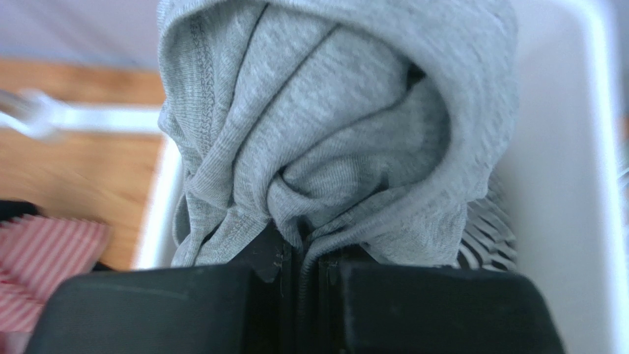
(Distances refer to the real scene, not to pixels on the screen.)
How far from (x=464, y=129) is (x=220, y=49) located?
0.072 metres

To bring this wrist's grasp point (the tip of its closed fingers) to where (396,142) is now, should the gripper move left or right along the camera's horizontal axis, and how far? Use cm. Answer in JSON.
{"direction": "right", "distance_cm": 2.5}

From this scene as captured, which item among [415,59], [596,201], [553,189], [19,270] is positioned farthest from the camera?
[19,270]

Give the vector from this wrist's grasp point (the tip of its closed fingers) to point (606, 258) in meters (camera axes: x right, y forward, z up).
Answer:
(0.164, 0.024, -0.029)

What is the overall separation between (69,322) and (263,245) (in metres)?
0.064

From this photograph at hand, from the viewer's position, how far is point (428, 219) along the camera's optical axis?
0.330 ft

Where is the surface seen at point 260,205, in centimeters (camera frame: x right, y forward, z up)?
(-1.5, 9.8, -0.9)

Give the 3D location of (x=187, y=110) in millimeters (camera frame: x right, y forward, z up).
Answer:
(-38, 99, 20)

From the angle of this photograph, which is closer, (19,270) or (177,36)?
(177,36)

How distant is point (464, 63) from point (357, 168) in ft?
0.128

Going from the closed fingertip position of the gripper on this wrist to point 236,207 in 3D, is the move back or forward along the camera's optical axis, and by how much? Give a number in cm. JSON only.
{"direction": "back", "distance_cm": 4.1}

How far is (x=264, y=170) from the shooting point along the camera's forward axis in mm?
92

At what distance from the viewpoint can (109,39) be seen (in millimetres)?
381

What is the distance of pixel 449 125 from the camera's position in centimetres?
8.7

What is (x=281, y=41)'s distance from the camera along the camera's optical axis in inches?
3.27

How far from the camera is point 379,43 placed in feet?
0.264

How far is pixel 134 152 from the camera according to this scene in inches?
14.78

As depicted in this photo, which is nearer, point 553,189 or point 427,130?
point 427,130

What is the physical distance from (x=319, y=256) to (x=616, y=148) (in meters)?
0.201

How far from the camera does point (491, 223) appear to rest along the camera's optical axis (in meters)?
0.248

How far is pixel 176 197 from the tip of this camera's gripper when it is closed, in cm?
10.4

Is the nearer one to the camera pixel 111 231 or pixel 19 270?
pixel 19 270

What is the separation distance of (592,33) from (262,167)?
23.9 centimetres

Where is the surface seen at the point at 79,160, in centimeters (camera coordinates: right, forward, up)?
(-27.8, 37.7, 1.9)

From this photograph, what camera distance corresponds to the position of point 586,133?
0.196m

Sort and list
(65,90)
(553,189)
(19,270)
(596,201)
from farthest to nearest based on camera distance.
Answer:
(65,90) > (19,270) > (553,189) > (596,201)

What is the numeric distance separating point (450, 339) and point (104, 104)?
0.445m
